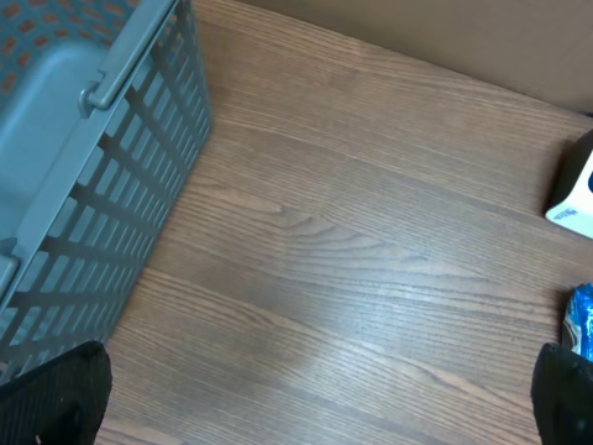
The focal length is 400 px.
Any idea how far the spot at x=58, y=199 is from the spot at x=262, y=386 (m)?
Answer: About 0.316 m.
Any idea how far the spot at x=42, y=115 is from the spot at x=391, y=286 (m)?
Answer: About 0.473 m.
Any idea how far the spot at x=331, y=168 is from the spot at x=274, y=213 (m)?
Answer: About 0.090 m.
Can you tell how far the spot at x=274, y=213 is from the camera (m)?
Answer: About 0.490 m.
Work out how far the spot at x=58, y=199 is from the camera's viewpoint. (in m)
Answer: About 0.217 m.
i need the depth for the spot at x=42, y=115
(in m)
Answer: About 0.506 m.
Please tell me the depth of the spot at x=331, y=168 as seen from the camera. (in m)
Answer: About 0.501 m.
